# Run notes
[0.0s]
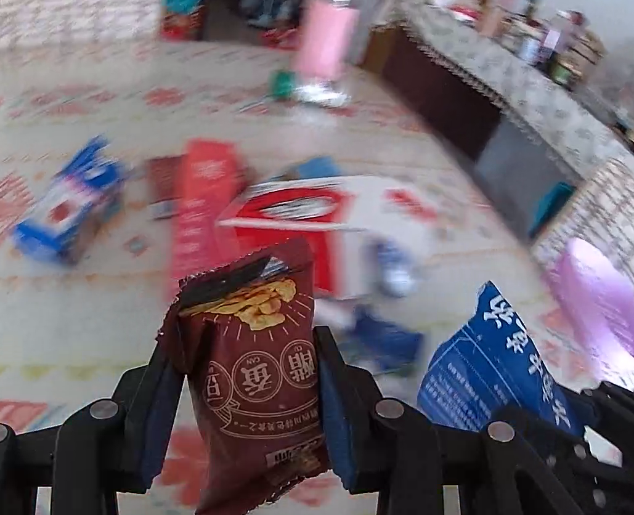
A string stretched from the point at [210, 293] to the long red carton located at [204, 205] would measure seventeen centimetres.
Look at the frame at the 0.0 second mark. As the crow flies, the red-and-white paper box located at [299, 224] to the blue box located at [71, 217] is sixteen centimetres.
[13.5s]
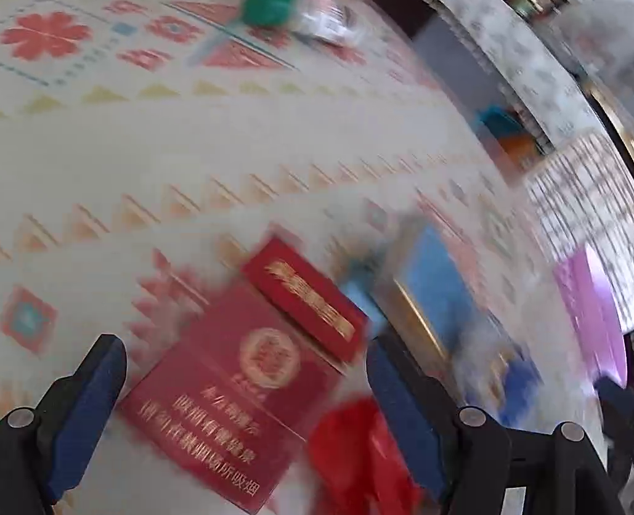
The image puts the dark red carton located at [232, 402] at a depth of thirteen centimetres.
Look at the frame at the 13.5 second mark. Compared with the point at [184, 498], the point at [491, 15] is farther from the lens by seventy-five centimetres.
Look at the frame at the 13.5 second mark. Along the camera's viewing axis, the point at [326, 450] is fourteen centimetres out.
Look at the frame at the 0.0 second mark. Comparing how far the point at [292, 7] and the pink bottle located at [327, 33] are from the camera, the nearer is the pink bottle located at [327, 33].
